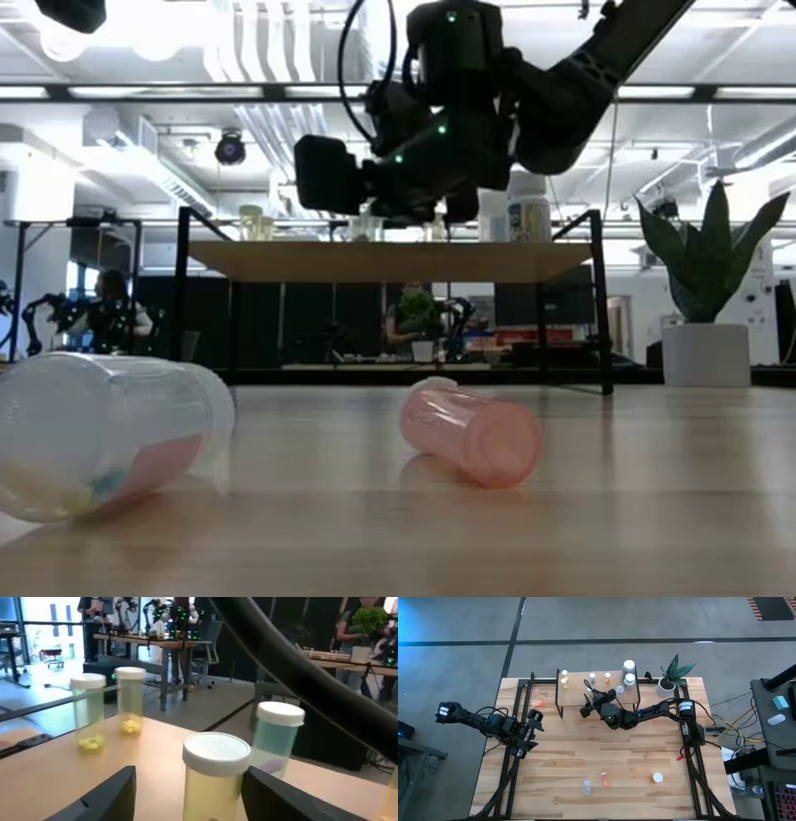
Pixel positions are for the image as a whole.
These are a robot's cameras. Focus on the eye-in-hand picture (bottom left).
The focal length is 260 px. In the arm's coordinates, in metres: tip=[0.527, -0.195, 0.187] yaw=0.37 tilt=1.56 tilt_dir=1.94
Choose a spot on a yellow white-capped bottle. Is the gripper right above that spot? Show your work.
Yellow white-capped bottle: at (213, 802)
Going straight down, the gripper lands at: (194, 779)
Error right in the image ≈ 0.007 m
Error up in the image ≈ -0.008 m
Image right, in the arm's axes = (cos(yaw), sin(yaw)) = (cos(0.37), sin(0.37)) = (0.932, 0.362)
Image up, in the arm's axes = (-sin(yaw), cos(yaw)) = (-0.362, 0.932)
Move = error right * image right + error up * image up = 0.007 * (0.932, 0.362) + (-0.008) * (-0.362, 0.932) = (0.009, -0.005) m
Goal = tip + move = (0.527, -0.195) + (0.009, -0.005) = (0.536, -0.200) m
Length of the move = sqrt(0.009^2 + (-0.005)^2) = 0.010 m
Lined up (within 0.02 m)? 0.010 < 0.02, so yes
